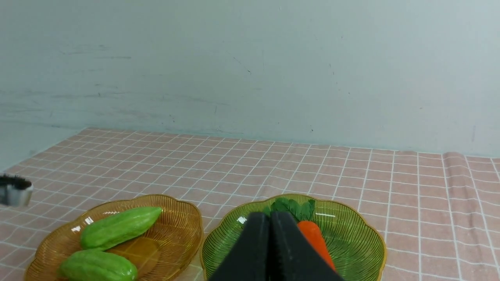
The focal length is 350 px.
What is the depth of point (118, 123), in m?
1.072
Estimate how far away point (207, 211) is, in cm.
65.4
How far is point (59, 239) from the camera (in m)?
0.559
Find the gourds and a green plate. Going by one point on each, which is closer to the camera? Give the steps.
Gourds: at (98, 266), depth ≈ 46.6 cm
Green plate: at (351, 237), depth ≈ 52.1 cm
Compare the depths: 46.6 < 52.1
Answer: gourds
